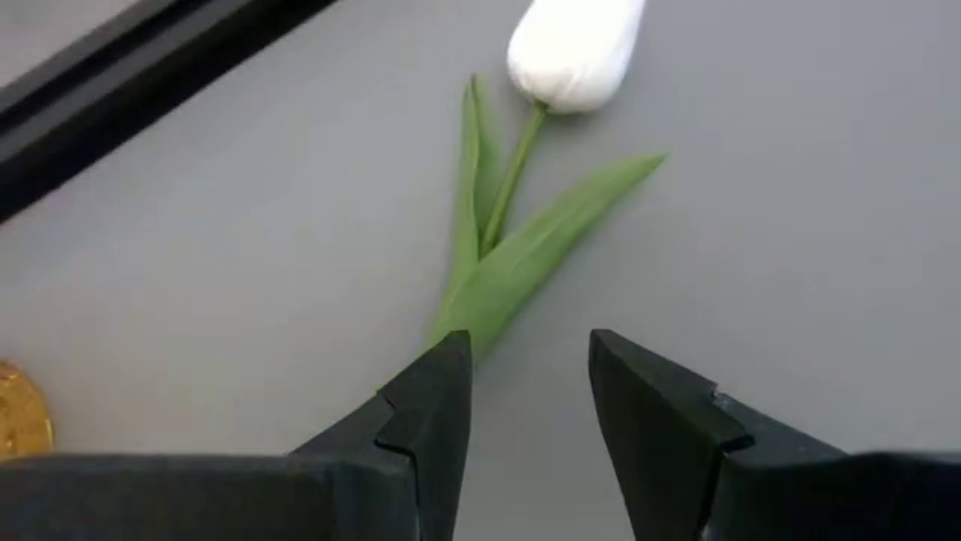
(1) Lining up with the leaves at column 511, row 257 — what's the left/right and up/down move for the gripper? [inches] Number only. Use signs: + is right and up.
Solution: -0.1, 0.6
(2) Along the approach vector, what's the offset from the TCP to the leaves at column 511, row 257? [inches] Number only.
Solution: 1.2
